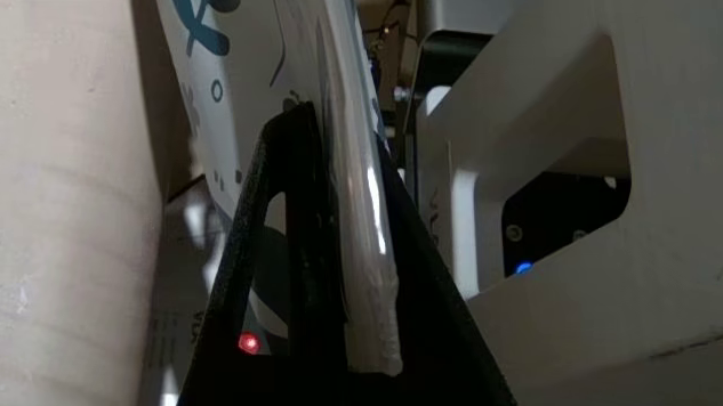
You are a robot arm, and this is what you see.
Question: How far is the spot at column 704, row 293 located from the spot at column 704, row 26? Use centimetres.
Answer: About 6.4 cm.

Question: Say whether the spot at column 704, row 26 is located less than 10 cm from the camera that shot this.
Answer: no

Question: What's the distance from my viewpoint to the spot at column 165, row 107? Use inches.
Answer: I'd estimate 10.8 in.

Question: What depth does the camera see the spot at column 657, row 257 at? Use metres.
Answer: Roughly 0.205 m from the viewpoint.

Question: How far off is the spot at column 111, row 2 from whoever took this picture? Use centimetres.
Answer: That's 27.5 cm.

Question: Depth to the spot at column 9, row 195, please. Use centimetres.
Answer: I'd estimate 24.1 cm.

